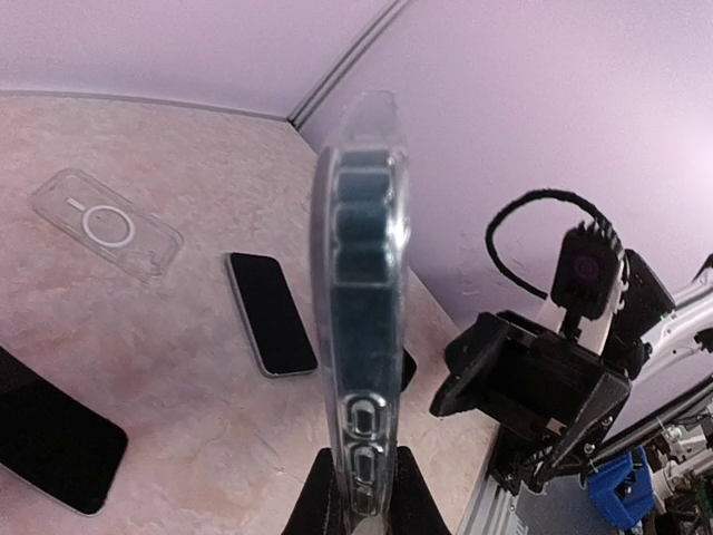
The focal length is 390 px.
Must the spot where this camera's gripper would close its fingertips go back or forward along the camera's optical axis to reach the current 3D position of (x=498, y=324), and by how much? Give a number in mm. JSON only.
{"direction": "forward", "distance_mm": 136}

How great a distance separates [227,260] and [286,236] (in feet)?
0.425

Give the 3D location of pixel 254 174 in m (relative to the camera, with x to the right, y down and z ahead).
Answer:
(-0.157, -0.142, 0.573)

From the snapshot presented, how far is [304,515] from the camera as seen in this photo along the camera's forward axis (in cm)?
6.2

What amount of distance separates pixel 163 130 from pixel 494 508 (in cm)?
68.4

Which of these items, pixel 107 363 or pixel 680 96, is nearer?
pixel 107 363

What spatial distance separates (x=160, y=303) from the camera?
32.2 cm

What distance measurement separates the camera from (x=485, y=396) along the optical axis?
23.5cm

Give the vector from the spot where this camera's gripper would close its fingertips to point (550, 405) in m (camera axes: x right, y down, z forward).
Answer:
(0.115, 0.032, 0.114)

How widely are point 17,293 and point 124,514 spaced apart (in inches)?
7.13

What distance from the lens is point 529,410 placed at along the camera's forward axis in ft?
0.713

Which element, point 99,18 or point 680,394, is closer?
point 99,18

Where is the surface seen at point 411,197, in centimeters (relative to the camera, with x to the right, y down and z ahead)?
(11.0, -14.3, 79.2)

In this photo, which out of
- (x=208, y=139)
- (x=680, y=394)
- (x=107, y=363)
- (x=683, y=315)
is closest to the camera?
(x=107, y=363)

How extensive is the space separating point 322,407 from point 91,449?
22.8cm

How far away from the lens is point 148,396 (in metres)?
0.260

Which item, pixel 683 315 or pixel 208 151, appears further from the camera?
pixel 208 151

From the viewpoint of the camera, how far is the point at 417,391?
501mm

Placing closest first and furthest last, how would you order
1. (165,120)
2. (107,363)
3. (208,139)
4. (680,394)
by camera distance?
1. (107,363)
2. (165,120)
3. (208,139)
4. (680,394)

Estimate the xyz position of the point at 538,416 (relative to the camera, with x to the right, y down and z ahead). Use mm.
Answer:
(110, 91, 212)

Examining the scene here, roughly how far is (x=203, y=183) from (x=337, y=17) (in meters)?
0.444

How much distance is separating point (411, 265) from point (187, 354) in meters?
0.577

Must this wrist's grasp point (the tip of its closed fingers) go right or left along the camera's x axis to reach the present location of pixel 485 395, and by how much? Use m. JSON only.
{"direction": "right", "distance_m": 0.080}

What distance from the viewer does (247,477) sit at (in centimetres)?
27.3

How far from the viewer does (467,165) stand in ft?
2.381

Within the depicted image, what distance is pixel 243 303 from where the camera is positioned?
1.262ft

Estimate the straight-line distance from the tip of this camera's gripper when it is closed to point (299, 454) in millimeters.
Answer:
259
